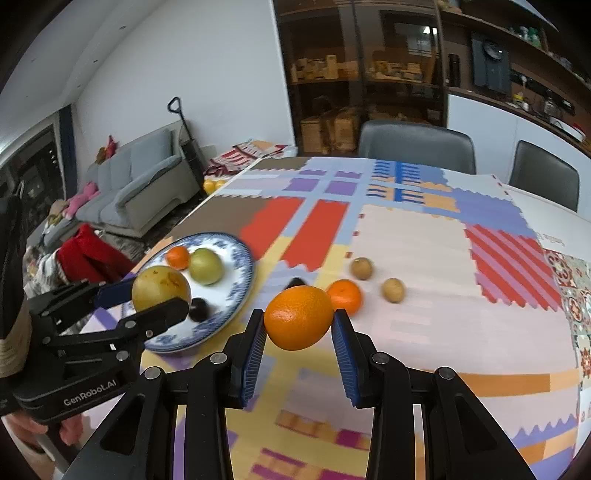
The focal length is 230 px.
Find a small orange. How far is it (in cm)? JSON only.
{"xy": [298, 317], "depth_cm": 9.8}
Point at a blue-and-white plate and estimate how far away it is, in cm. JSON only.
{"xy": [224, 297], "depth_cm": 26.1}
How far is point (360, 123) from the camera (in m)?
1.103
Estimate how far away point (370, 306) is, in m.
0.237
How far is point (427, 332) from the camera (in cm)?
20.0
